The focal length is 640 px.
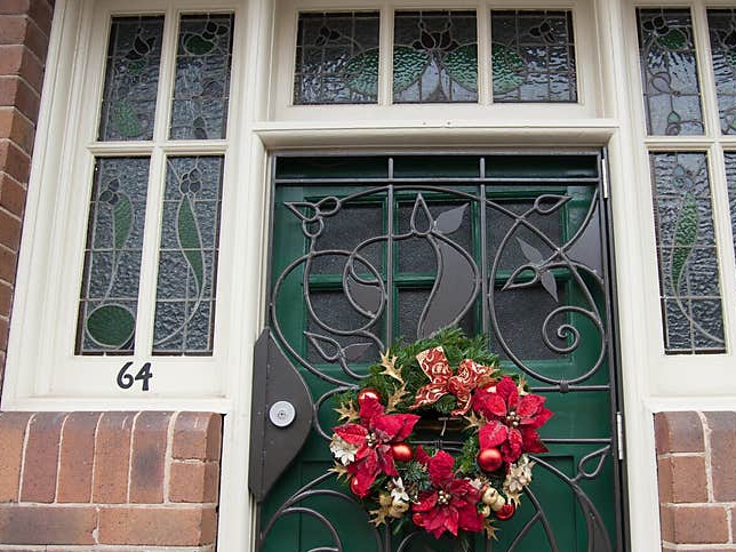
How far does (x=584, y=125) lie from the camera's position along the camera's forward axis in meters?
2.04

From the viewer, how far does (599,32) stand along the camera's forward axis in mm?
2153

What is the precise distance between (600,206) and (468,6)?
0.87 metres

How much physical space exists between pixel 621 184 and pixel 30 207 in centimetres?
185

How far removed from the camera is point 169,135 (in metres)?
2.26

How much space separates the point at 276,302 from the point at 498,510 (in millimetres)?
937

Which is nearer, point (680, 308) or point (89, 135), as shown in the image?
point (680, 308)

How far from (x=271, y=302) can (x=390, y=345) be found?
0.41 meters

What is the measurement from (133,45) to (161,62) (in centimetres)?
14

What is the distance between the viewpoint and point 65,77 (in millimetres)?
2283

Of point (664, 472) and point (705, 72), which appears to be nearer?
point (664, 472)

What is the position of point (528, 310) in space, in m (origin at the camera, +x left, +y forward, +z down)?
(-0.52, 2.01, 0.11)

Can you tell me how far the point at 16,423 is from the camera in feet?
6.16

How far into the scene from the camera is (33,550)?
5.89 feet

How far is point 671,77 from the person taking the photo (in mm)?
2154

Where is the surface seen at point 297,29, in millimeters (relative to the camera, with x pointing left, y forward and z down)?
(244, 2357, -876)

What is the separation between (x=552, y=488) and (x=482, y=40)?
1526 millimetres

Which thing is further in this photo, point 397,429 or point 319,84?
point 319,84

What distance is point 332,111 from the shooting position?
2250 mm

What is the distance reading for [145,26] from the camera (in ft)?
7.90

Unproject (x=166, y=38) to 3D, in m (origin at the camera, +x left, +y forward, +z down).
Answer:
(0.70, 2.36, -0.83)
